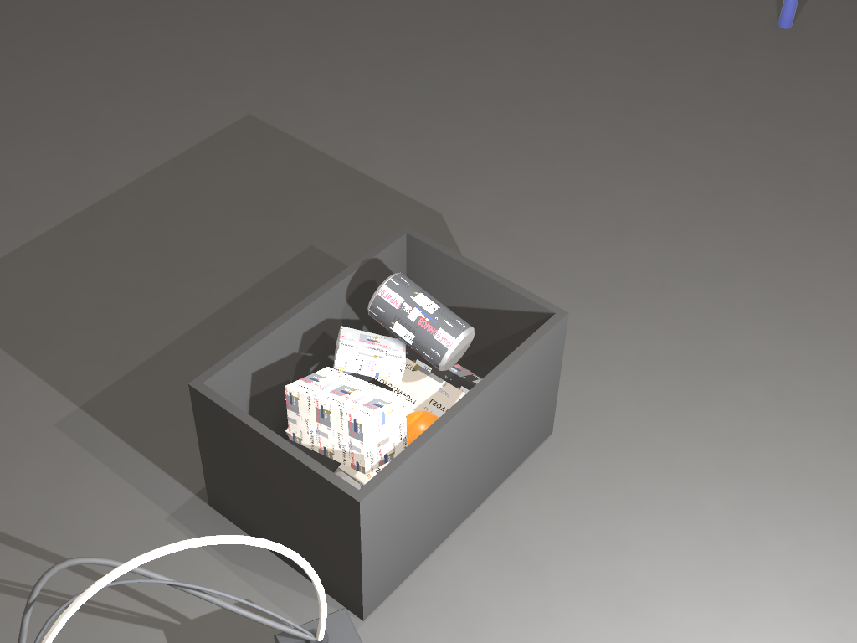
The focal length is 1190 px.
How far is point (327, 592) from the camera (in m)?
1.395
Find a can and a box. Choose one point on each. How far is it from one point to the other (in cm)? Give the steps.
Can: at (420, 321), depth ≈ 142.0 cm
Box: at (346, 419), depth ≈ 129.8 cm
Offset across the image ≈ 13.3 cm
Depth offset = 142.0 - 129.8 = 12.2 cm
Total distance = √(offset across the image² + depth offset²) = √(13.3² + 12.2²) = 18.0 cm
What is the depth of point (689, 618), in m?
1.384
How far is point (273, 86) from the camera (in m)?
2.202
